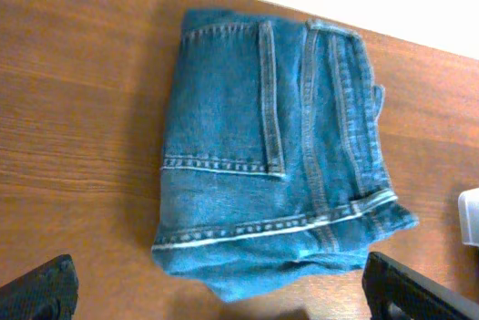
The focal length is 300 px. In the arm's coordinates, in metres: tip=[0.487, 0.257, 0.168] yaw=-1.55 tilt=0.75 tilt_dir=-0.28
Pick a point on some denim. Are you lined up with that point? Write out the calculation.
Denim: at (279, 199)
Spot straight below the gripper: (171, 252)
Offset right in the image ≈ 0.088 m
Offset up in the image ≈ 0.044 m
Image right, in the arm's axes = (cos(yaw), sin(yaw)) = (cos(-1.55), sin(-1.55)) = (0.021, -1.000)
Image up, in the arm's axes = (-sin(yaw), cos(yaw)) = (1.000, 0.021)
Move = offset right × image right + offset up × image up = 0.088 × (0.021, -1.000) + 0.044 × (1.000, 0.021) = (0.046, -0.087) m
Goal = tip + move = (0.487, 0.257) + (0.046, -0.087) = (0.533, 0.170) m
Distance to move = √(0.046² + (-0.087)²) = 0.098 m
Lined up (within 0.02 m)? 0.098 ≥ 0.02, so no
